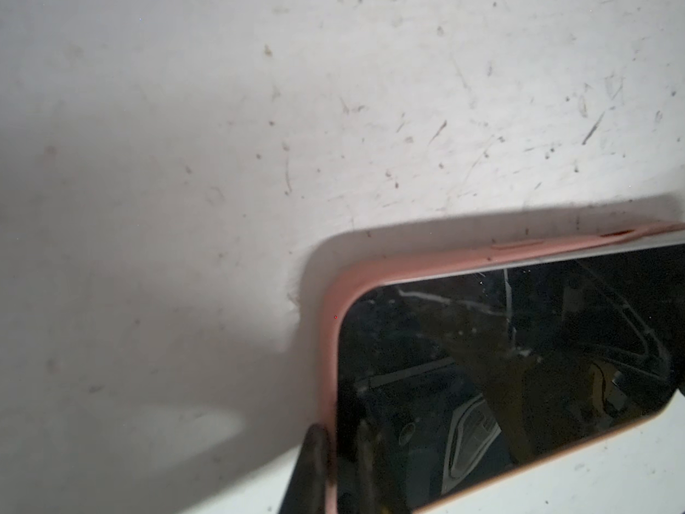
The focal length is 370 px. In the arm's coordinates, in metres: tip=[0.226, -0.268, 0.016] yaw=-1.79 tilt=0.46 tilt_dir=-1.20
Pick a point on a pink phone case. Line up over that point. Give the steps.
Pink phone case: pixel (365, 275)
Spot straight below the gripper: (324, 422)
Error right in the image ≈ 0.007 m
Error up in the image ≈ 0.042 m
Image right, in the arm's axes = (cos(yaw), sin(yaw)) = (cos(-1.79), sin(-1.79)) = (-0.217, -0.976)
Image up, in the arm's axes = (-sin(yaw), cos(yaw)) = (0.976, -0.217)
Move = error right × image right + error up × image up = 0.007 × (-0.217, -0.976) + 0.042 × (0.976, -0.217) = (0.039, -0.016) m
Target = tip + move = (0.226, -0.268) + (0.039, -0.016) = (0.265, -0.284) m
Distance to move = √(0.039² + (-0.016)²) = 0.042 m
Already lined up (within 0.02 m)? 0.042 ≥ 0.02, so no
